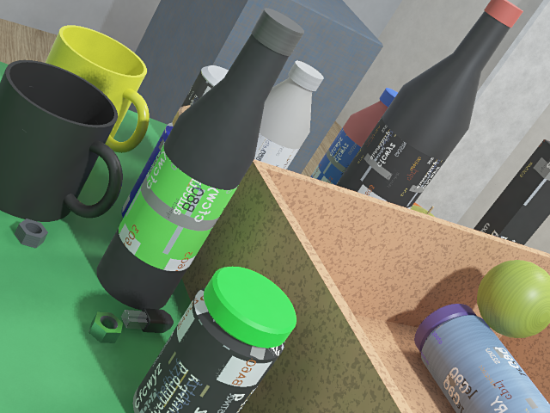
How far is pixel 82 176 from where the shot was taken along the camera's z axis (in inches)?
23.52

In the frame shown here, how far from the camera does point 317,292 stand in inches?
19.35

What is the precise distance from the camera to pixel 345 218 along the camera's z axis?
0.653 m

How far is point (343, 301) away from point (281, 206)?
0.096 m

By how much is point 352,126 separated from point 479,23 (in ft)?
0.634

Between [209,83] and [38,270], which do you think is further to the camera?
[209,83]

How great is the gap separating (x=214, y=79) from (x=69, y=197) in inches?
6.21

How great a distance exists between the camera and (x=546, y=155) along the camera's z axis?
869 millimetres

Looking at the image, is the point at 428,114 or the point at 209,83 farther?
the point at 428,114

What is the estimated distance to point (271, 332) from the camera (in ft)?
1.419

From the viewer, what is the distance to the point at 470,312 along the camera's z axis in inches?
27.96

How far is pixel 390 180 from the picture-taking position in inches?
29.75

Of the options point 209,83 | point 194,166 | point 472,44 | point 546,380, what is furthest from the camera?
point 546,380

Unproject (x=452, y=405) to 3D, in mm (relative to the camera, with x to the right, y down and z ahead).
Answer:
(153, 171, 675)

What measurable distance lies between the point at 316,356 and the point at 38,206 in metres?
0.249

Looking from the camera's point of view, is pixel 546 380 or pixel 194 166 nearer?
pixel 194 166

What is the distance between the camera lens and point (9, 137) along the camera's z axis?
1.830 ft

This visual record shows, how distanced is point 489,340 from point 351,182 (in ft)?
0.667

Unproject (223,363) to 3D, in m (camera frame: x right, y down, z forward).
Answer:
(-0.029, 0.088, 0.436)

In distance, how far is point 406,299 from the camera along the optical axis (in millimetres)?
748

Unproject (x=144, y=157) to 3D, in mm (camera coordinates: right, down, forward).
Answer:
(-131, -49, 778)

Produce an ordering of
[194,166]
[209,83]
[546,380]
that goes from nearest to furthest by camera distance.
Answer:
1. [194,166]
2. [209,83]
3. [546,380]

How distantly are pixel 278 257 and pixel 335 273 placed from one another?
0.545 ft
